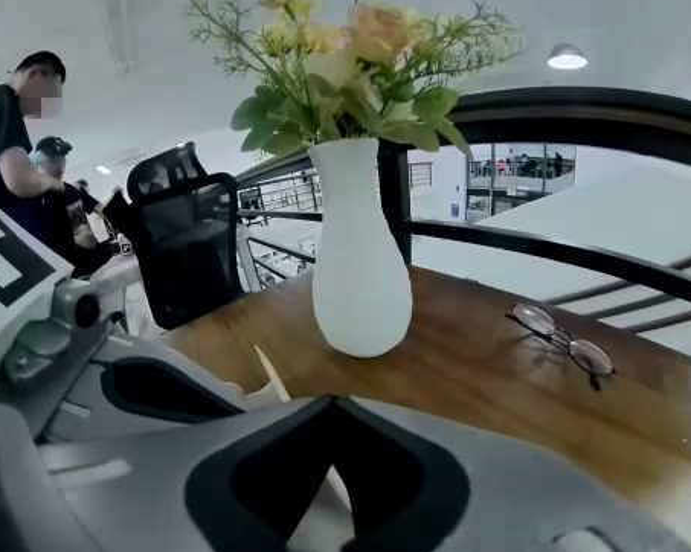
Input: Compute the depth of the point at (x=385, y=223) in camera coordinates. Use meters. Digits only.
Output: 0.196
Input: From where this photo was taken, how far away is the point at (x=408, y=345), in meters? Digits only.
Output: 0.242
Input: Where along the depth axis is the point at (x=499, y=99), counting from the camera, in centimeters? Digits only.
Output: 26.0
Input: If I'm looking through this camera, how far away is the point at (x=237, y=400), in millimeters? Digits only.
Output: 117
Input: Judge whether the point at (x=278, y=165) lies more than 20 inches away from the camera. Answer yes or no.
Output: Yes
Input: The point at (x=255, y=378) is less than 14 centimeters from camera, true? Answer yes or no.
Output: No
